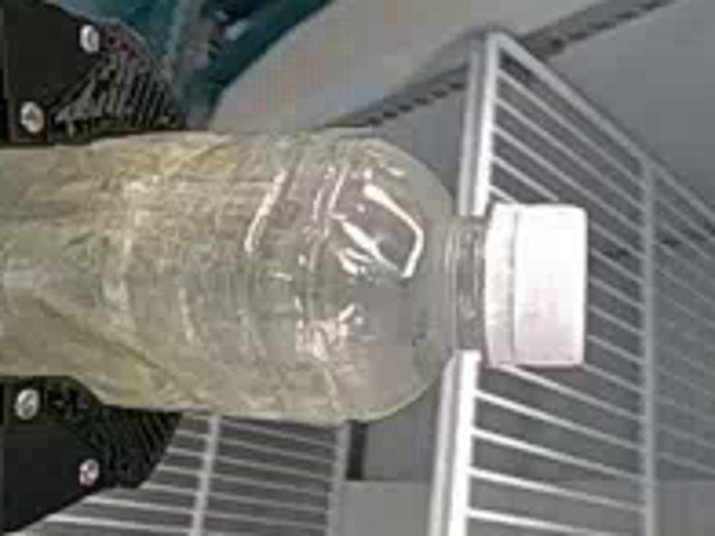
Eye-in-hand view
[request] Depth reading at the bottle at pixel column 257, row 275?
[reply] approx. 13.8 centimetres
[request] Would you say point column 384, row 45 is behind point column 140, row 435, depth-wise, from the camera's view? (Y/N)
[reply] Y
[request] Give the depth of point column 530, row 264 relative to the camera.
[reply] approx. 14.0 centimetres
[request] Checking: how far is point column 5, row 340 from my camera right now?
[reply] approx. 15.2 centimetres
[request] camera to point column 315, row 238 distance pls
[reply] approx. 13.7 centimetres
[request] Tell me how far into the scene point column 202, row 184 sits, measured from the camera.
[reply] approx. 14.5 centimetres
